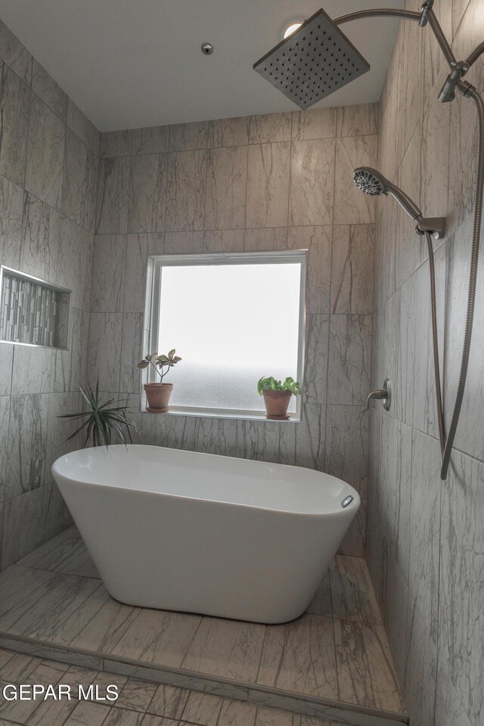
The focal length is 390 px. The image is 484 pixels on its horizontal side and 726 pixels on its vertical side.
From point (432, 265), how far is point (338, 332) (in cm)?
145

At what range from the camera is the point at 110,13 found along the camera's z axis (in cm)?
201

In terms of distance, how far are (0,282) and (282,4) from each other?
6.61ft

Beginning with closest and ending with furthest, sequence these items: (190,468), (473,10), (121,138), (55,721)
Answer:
1. (473,10)
2. (55,721)
3. (190,468)
4. (121,138)

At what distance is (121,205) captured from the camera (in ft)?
9.63

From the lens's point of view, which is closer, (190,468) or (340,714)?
(340,714)

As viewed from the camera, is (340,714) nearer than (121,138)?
Yes

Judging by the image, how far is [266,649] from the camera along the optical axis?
161 cm

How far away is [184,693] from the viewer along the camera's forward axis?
1468 mm

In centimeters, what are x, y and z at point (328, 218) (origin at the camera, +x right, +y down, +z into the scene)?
(58, -96, 260)

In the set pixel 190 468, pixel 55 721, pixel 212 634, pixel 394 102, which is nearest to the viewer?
pixel 55 721

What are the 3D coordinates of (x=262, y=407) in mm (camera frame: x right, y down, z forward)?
(150, 318, 2805)

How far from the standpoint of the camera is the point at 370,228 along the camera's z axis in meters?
2.54

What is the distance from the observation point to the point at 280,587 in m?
1.68

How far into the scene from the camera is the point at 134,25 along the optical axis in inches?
81.6

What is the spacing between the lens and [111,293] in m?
2.92

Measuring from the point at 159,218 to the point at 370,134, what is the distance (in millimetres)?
1545

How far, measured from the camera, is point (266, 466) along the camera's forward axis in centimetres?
236

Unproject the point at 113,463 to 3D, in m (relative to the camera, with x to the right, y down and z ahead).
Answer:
(-0.80, 0.63, 2.43)

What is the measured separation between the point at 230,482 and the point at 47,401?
4.19ft

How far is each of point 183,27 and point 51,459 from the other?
8.65 ft

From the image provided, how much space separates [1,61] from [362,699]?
3.36m

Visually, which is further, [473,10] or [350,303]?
[350,303]
